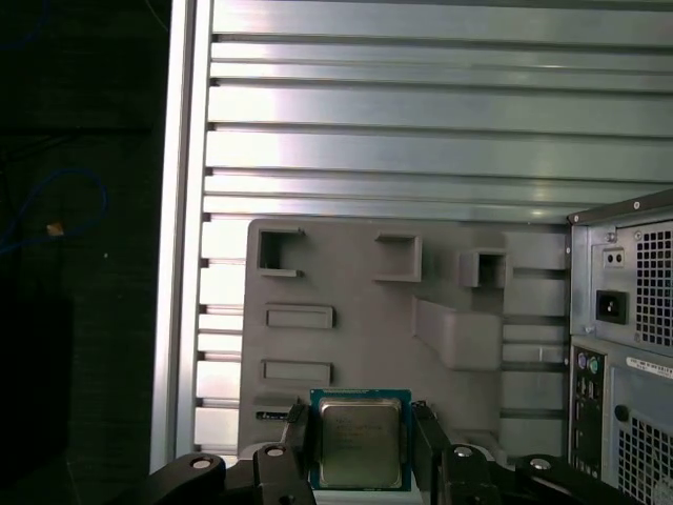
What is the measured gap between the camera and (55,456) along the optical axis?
1.189 m

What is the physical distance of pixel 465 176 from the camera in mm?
361

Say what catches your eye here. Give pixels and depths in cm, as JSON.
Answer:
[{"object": "cpu", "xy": [361, 442], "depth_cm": 14.4}, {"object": "grey fixture plate", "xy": [359, 274], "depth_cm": 35.1}]

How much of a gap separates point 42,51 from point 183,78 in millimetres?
1244

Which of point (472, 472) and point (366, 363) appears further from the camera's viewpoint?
point (366, 363)

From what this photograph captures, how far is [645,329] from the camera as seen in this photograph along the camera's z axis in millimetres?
281

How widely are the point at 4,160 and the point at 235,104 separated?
118.7 cm

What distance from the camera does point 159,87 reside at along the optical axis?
1233mm

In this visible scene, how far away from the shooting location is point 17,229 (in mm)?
1224

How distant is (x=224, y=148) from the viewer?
1.194 ft

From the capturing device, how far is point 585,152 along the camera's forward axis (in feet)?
1.181

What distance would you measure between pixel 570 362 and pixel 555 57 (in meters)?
0.265

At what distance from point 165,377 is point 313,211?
0.626 feet

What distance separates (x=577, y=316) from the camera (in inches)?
13.54

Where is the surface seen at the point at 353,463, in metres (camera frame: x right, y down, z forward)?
(0.006, 0.072, 0.144)

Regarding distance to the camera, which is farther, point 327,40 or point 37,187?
point 37,187

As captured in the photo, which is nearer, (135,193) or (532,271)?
(532,271)

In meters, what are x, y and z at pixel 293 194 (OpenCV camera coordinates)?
(-0.037, -0.055, 0.362)
